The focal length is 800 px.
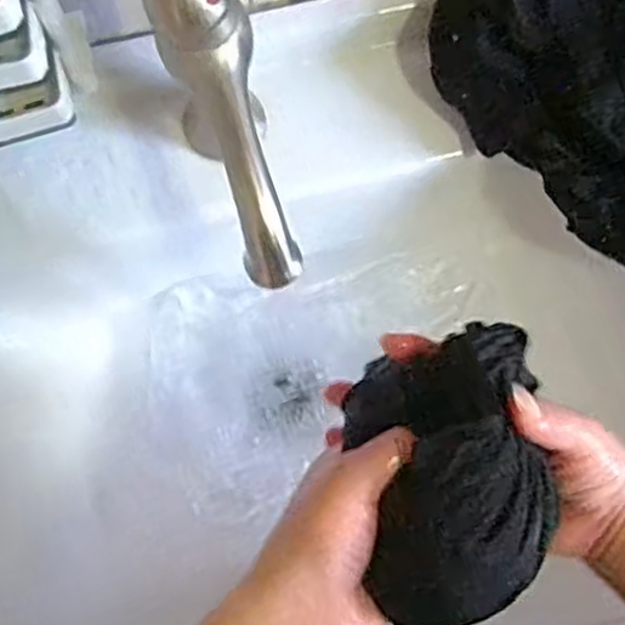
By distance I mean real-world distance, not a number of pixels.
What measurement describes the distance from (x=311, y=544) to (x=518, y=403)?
0.11 m

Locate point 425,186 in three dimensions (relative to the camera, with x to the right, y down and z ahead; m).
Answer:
(0.082, -0.093, 0.579)

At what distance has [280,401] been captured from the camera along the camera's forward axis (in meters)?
0.60

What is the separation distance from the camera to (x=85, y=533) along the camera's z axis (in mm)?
566

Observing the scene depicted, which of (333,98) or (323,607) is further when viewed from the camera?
(333,98)

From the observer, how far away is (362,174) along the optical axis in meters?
0.59

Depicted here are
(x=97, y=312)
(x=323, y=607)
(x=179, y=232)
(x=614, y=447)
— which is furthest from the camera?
(x=97, y=312)

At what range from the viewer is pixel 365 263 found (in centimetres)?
60.8

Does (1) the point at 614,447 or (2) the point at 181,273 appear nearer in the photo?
(1) the point at 614,447

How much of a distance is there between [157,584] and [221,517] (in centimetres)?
6.3

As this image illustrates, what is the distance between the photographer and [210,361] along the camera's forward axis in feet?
2.02

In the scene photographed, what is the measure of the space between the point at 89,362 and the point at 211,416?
3.95 inches

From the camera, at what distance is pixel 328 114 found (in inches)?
22.68

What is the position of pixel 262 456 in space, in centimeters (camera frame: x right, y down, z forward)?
(-3.8, 10.6, 60.3)

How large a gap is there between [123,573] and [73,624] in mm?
46

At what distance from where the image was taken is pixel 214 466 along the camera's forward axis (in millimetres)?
603

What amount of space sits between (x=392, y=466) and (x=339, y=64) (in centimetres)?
31.5

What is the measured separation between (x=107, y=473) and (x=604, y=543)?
1.129 ft

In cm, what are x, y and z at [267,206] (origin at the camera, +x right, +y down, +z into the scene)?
(-2.3, -5.3, 39.5)

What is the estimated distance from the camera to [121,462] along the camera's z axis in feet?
1.93

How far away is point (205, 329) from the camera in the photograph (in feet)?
2.02

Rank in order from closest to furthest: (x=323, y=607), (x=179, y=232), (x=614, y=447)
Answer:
1. (x=323, y=607)
2. (x=614, y=447)
3. (x=179, y=232)
